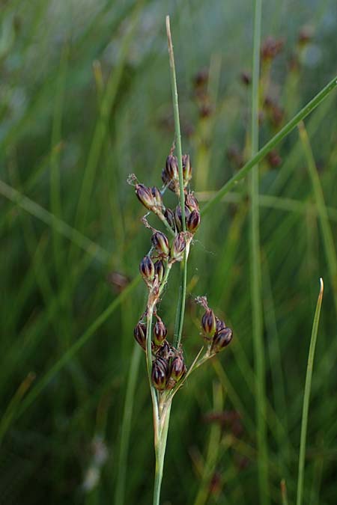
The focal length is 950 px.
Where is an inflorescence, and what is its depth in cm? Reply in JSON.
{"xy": [159, 274], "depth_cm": 11.9}
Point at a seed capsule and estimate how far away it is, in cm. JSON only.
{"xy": [159, 373], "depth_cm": 11.4}
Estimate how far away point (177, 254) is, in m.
0.116
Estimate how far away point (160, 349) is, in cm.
12.0
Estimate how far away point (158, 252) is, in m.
0.119
